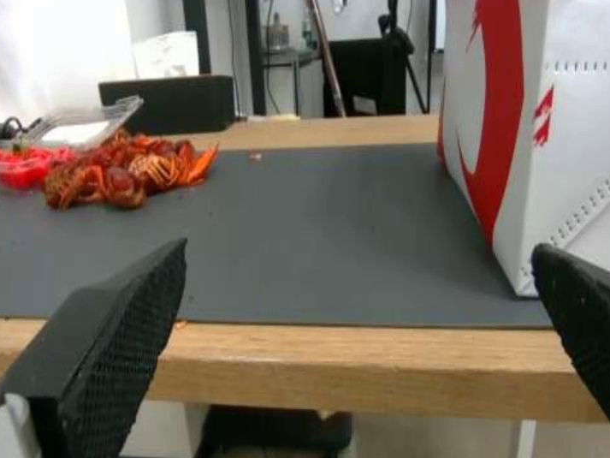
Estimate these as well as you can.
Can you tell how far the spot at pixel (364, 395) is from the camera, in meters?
The distance between the lens and the spot at pixel (364, 395) is 0.196 meters.
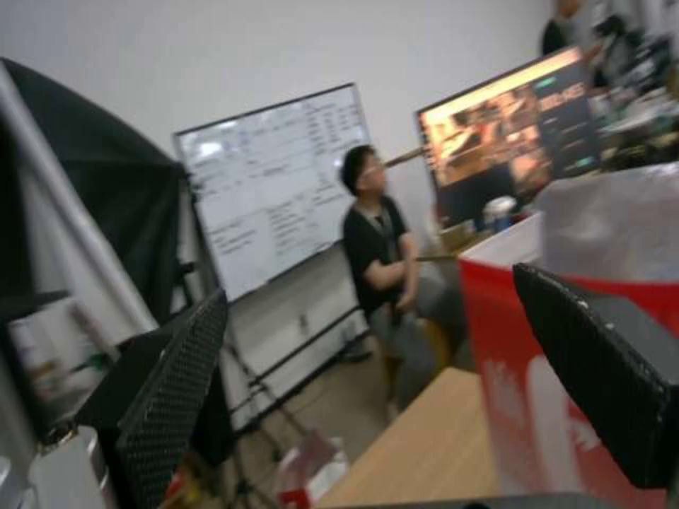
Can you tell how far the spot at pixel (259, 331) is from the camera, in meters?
The distance between the lens and the spot at pixel (259, 331) is 2.611 meters.
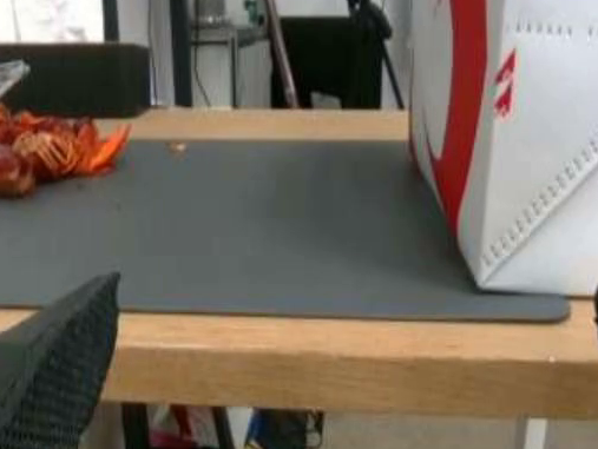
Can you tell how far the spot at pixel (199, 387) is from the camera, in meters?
The distance between the lens and the spot at pixel (199, 387) is 0.245 meters.
